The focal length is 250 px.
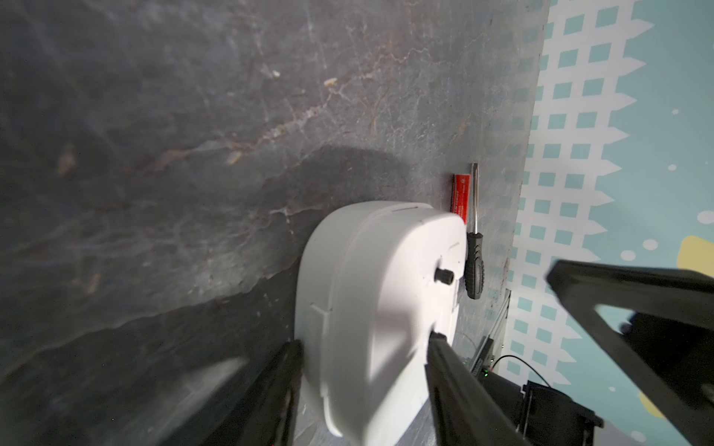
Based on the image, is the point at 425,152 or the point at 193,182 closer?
the point at 193,182

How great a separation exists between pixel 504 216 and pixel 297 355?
1.473ft

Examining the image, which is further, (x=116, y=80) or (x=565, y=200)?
(x=565, y=200)

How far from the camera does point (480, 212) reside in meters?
0.30

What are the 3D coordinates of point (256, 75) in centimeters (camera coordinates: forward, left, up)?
(7.5, 3.1, 4.0)

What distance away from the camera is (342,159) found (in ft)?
0.36

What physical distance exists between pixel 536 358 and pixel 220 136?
835 millimetres

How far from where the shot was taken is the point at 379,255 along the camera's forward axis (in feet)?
0.27

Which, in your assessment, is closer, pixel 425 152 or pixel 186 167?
pixel 186 167

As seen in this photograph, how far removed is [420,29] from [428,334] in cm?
15.2

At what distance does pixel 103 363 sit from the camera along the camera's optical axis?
2.29 inches

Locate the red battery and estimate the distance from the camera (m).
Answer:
[460,193], 0.213 m

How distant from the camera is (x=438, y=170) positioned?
190 millimetres

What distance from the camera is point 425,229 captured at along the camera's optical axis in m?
0.10

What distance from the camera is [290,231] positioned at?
0.09m

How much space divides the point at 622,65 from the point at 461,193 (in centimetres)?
56.6

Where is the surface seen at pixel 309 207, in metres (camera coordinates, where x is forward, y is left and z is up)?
(0.099, 0.020, 0.004)

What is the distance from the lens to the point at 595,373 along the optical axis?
571 mm
